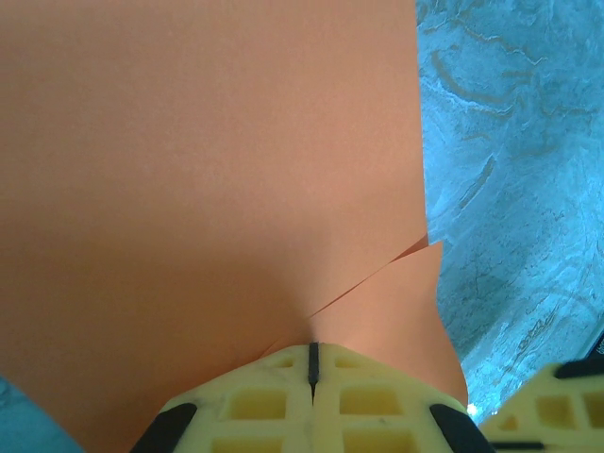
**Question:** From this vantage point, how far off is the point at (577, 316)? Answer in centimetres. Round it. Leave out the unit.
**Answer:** 26

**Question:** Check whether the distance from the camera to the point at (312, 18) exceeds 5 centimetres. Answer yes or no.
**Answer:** yes

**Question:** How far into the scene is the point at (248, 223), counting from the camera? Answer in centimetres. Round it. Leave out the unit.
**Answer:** 7

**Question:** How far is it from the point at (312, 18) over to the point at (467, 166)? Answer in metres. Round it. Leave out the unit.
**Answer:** 0.07

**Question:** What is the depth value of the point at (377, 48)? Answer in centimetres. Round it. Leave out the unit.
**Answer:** 9

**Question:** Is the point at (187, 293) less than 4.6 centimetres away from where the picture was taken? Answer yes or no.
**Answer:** no

